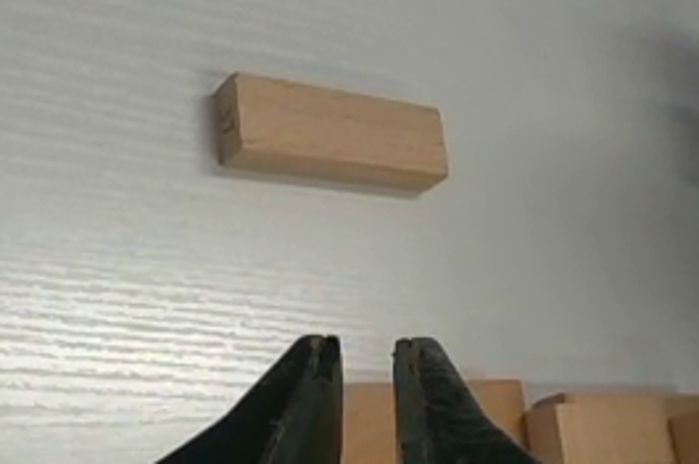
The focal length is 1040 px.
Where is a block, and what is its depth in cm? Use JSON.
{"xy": [280, 127], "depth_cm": 30.3}
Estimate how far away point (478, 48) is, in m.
0.385
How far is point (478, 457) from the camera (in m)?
0.095
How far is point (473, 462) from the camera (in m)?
0.095
